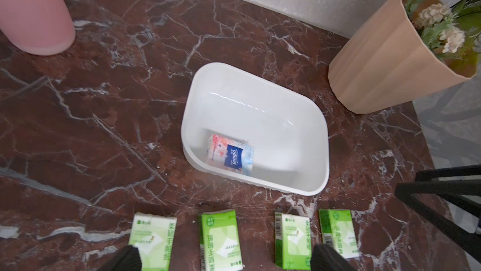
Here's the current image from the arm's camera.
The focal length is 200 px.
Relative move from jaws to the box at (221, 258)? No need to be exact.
0 centimetres left, 16 centimetres down and 11 centimetres forward.
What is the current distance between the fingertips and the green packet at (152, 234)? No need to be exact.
Approximately 18 centimetres.
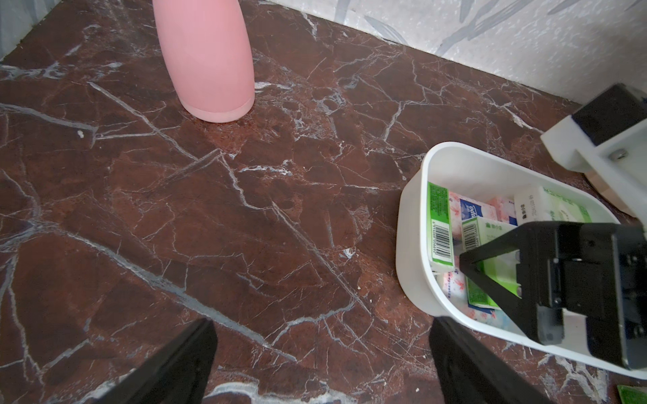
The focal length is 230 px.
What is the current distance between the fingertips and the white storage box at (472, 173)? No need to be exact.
Approximately 25 centimetres.
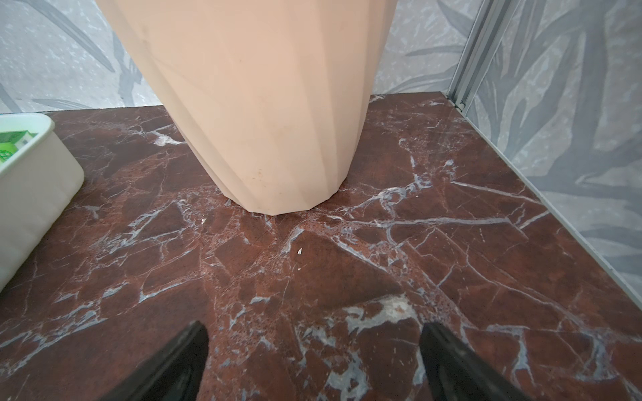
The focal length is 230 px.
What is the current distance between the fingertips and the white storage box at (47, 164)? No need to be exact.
Approximately 30 centimetres.
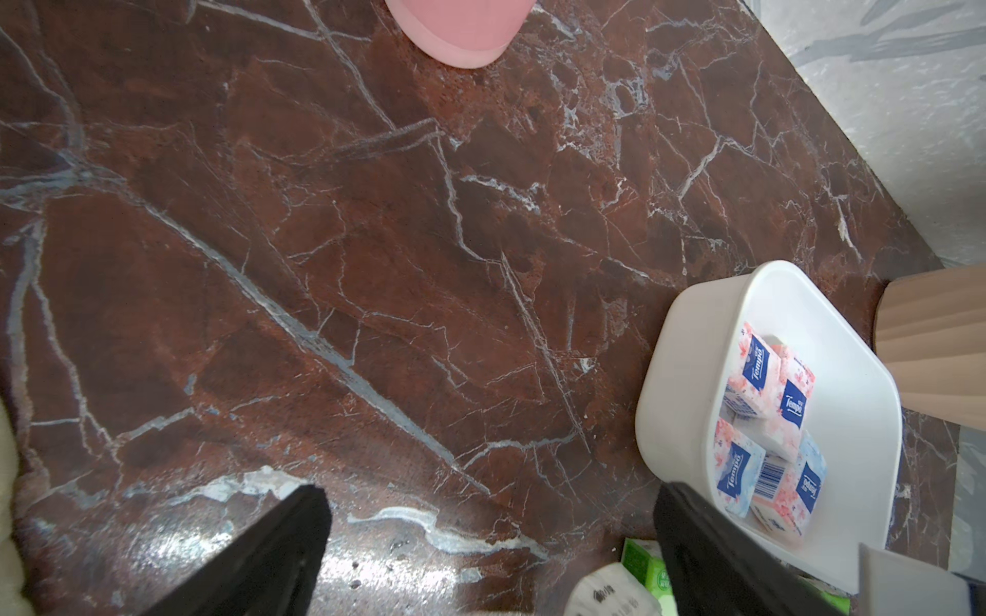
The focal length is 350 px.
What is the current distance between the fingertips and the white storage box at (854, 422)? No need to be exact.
Approximately 40 centimetres.
